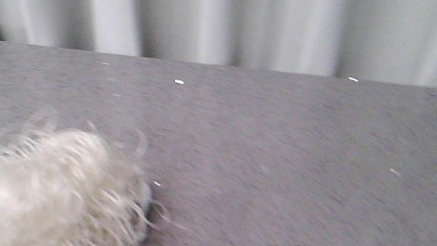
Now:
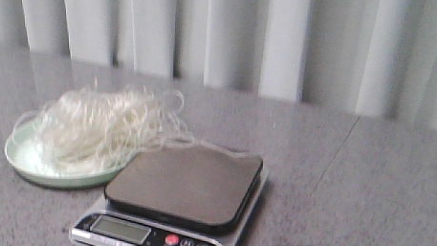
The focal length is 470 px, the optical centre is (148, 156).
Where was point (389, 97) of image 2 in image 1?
[231, 38]
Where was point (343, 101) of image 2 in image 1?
[186, 46]
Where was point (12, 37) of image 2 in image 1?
out of view
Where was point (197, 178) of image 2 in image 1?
hidden
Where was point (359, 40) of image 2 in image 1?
out of view
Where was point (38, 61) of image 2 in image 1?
out of view
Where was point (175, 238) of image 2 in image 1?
out of view
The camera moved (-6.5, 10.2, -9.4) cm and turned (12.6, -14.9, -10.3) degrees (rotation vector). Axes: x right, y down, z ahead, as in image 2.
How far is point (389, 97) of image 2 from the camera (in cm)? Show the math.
Same point in image 1: (231, 38)
Lens distortion: small
Without the rotation = (231, 38) rotated by (-12.6, 14.9, 10.3) degrees = (374, 167)
Parallax in y = 167 − 97 = 70 px
Pixels from centre = 167 − 156 = 11 px
Depth = (focal length × move down − pixels from centre × move ahead) / parallax = (470 × 10.2 − 11 × (-9.4)) / 70 = (4794 − (-103.4)) / 70 = 4897.4 / 70 = 70.0 cm
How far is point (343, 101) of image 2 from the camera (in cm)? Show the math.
Same point in image 1: (186, 46)
Lens distortion: small
Without the rotation = (186, 46) rotated by (-12.6, 14.9, 10.3) degrees = (323, 168)
Parallax in y = 168 − 101 = 67 px
Pixels from centre = 168 − 156 = 12 px
Depth = (focal length × move down − pixels from centre × move ahead) / parallax = (470 × 10.2 − 12 × (-9.4)) / 67 = (4794 − (-112.8)) / 67 = 4906.8 / 67 = 73.2 cm
